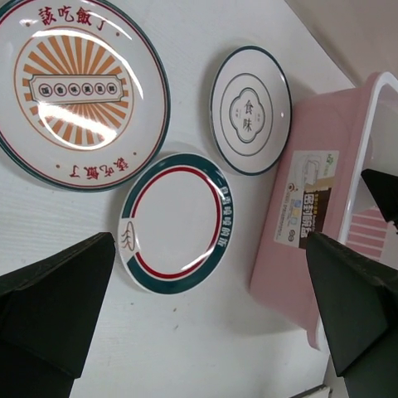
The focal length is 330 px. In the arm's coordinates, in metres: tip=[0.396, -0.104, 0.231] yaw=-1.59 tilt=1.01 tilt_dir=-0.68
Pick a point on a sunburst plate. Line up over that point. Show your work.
Sunburst plate: pixel (73, 91)
Where the gripper would land: (52, 196)
Gap right in the picture ≈ 0.023 m
Gap up in the picture ≈ 0.096 m
Picture right, in the arm's axes = (cos(yaw), sin(yaw)) = (cos(-1.59), sin(-1.59)) = (-0.019, -1.000)
Picture up, in the arm's axes = (-sin(yaw), cos(yaw)) = (1.000, -0.019)
Move = gap right × picture right + gap up × picture up = 0.023 × (-0.019, -1.000) + 0.096 × (1.000, -0.019) = (0.096, -0.025) m
New position = tip + move = (0.396, -0.104) + (0.096, -0.025) = (0.492, -0.129) m
Distance to move = √(0.096² + (-0.025)²) = 0.099 m
Already lined up (within 0.02 m)? 0.099 ≥ 0.02, so no
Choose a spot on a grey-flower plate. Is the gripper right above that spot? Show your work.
Grey-flower plate: pixel (249, 110)
Where the gripper would land: (52, 196)
Gap right in the picture ≈ 0.275 m
Gap up in the picture ≈ 0.101 m
Picture right, in the arm's axes = (cos(yaw), sin(yaw)) = (cos(-1.59), sin(-1.59)) = (-0.019, -1.000)
Picture up, in the arm's axes = (-sin(yaw), cos(yaw)) = (1.000, -0.019)
Move = gap right × picture right + gap up × picture up = 0.275 × (-0.019, -1.000) + 0.101 × (1.000, -0.019) = (0.096, -0.277) m
New position = tip + move = (0.396, -0.104) + (0.096, -0.277) = (0.492, -0.381) m
Distance to move = √(0.096² + (-0.277)²) = 0.293 m
Lined up (within 0.02 m)? 0.293 ≥ 0.02, so no
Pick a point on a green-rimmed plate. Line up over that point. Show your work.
Green-rimmed plate: pixel (175, 222)
Where the gripper would land: (52, 196)
Gap right in the picture ≈ 0.142 m
Gap up in the picture ≈ -0.047 m
Picture right, in the arm's axes = (cos(yaw), sin(yaw)) = (cos(-1.59), sin(-1.59)) = (-0.019, -1.000)
Picture up, in the arm's axes = (-sin(yaw), cos(yaw)) = (1.000, -0.019)
Move = gap right × picture right + gap up × picture up = 0.142 × (-0.019, -1.000) + (-0.047) × (1.000, -0.019) = (-0.050, -0.141) m
New position = tip + move = (0.396, -0.104) + (-0.050, -0.141) = (0.346, -0.245) m
Distance to move = √((-0.050)² + (-0.141)²) = 0.150 m
Already lined up (within 0.02 m)? 0.150 ≥ 0.02, so no
